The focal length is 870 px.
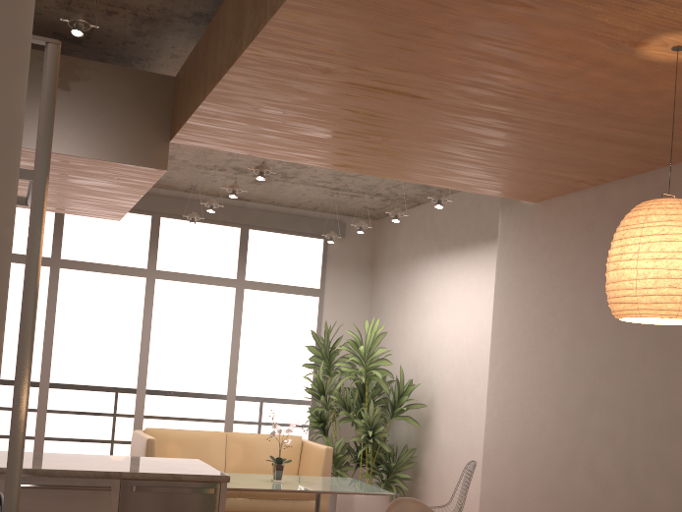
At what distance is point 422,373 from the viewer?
29.5 feet

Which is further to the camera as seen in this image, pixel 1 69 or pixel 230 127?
pixel 230 127

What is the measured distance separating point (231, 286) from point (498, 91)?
246 inches

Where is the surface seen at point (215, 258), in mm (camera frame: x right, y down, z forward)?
(-1419, 36, 9820)

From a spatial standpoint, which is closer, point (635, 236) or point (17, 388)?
point (17, 388)

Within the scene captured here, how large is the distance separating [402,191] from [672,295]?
234 inches

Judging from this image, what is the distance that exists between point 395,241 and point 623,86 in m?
6.24

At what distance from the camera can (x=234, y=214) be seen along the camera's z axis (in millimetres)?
9915

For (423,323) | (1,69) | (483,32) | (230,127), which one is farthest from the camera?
(423,323)

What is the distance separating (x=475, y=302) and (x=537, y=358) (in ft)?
7.51

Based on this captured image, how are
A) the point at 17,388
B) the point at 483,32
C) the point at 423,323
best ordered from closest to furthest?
the point at 17,388 < the point at 483,32 < the point at 423,323

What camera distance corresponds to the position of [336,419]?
10.2 meters

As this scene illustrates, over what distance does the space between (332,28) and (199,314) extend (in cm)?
663

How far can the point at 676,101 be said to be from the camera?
397 cm

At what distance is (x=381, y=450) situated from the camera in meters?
8.83

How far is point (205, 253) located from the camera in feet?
32.1

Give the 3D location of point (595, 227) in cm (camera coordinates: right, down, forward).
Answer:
(159, -17, 555)

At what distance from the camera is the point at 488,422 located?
6.36 metres

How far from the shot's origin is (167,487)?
4331 mm

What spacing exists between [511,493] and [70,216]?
18.6ft

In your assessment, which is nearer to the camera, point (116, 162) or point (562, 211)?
point (116, 162)

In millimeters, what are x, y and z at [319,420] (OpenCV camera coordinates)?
(-234, 1811, 9458)

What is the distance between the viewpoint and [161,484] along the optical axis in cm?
434
